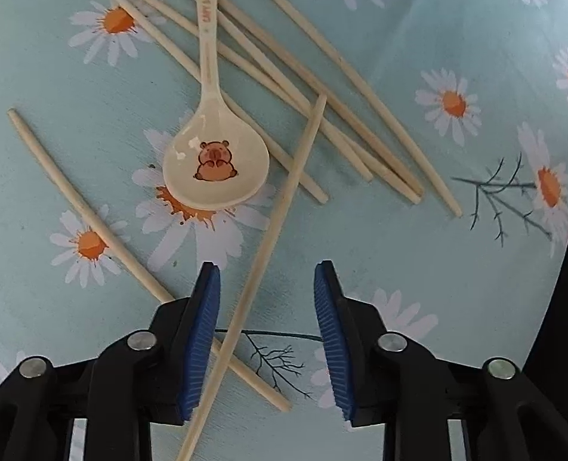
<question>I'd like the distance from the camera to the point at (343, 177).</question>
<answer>About 15.9 centimeters from the camera.</answer>
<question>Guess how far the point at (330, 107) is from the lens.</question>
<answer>It's roughly 16.2 centimeters from the lens.</answer>
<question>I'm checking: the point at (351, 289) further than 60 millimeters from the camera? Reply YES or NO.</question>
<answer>YES.</answer>
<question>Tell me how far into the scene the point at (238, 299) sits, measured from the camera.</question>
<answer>Depth: 14.8 centimeters.</answer>
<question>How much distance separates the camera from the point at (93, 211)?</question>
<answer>Close to 14.6 centimeters.</answer>
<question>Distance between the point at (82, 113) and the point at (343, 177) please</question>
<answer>Close to 12.7 centimeters.</answer>
